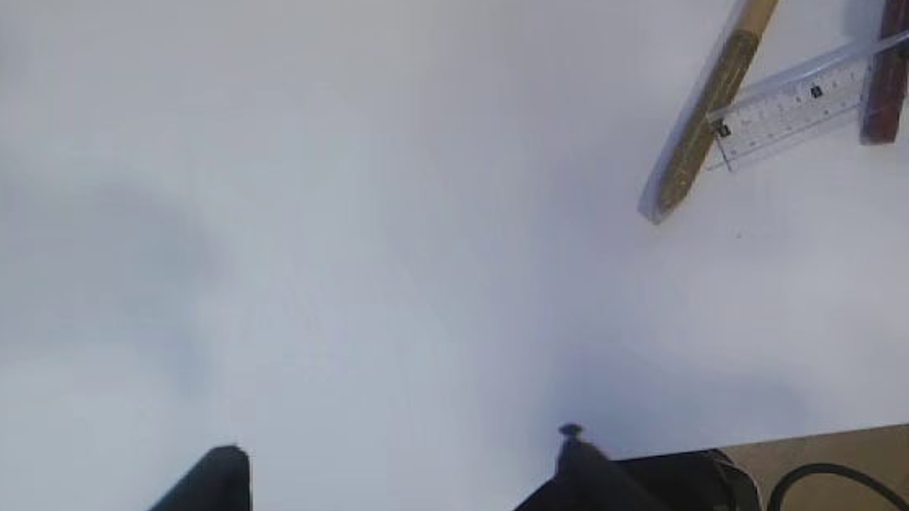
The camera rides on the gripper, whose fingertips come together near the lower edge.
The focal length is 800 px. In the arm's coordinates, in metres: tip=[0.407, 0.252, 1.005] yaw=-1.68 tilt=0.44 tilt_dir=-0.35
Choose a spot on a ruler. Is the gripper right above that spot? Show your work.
Ruler: pixel (816, 97)
Going straight down, the gripper lands at: (331, 391)
Gap right in the picture ≈ 0.232 m
Gap up in the picture ≈ 0.143 m
Picture right, in the arm's axes = (cos(yaw), sin(yaw)) = (cos(-1.68), sin(-1.68)) = (-0.109, -0.994)
Picture up, in the arm's axes = (-sin(yaw), cos(yaw)) = (0.994, -0.109)
Move = gap right · picture right + gap up · picture up = 0.232 · (-0.109, -0.994) + 0.143 · (0.994, -0.109) = (0.117, -0.246) m
Target = tip + move = (0.407, 0.252) + (0.117, -0.246) = (0.524, 0.006) m
Distance to move = √(0.117² + (-0.246)²) = 0.272 m
Lined up (within 0.02 m)? 0.272 ≥ 0.02, so no
